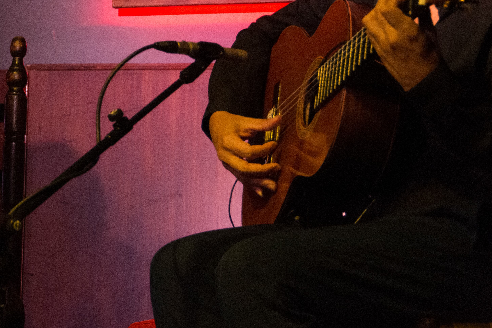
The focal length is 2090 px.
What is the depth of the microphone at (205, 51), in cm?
324.2
